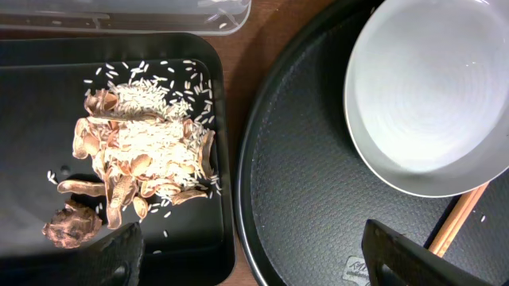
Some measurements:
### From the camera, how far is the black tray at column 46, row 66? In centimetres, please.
19.6 cm

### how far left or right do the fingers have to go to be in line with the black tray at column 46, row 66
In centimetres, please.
Left: 16.0 cm

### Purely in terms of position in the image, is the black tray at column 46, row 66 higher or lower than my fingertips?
Higher

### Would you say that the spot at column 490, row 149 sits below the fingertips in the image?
No

